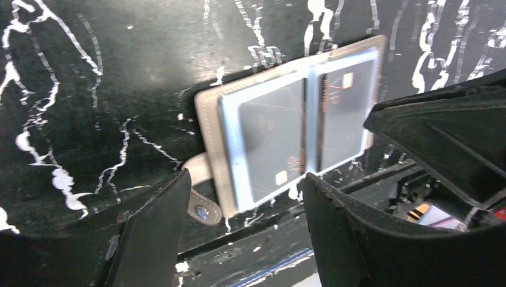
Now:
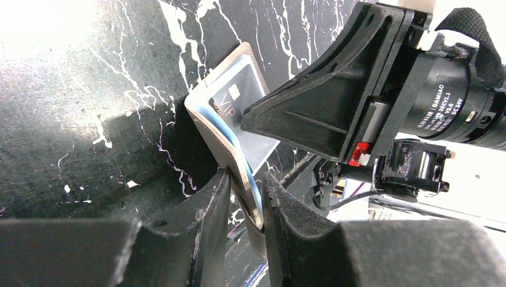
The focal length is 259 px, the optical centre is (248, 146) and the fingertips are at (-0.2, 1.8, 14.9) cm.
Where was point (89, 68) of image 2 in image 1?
[229, 16]
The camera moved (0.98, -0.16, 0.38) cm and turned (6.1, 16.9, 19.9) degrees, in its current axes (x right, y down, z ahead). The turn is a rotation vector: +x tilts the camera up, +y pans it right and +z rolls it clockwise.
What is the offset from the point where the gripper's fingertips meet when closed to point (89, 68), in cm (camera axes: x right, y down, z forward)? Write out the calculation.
Same point in image 1: (229, 16)
Lens distortion: small, but the shift is too small to rely on once the turn is undone
Estimated depth ≈ 13.0 cm
Right of the camera = (x - centre x) * depth / focal length = (89 - 248) * 13.0 / 259 = -8.0 cm
Down from the camera = (y - centre y) * depth / focal length = (68 - 146) * 13.0 / 259 = -3.9 cm
From the fingertips = (right, down, depth) - fingertips = (-8.0, -3.9, 13.0) - (-0.2, 1.8, 14.9) = (-7.8, -5.7, -1.9) cm
Would the fingertips close on that exact spot? no
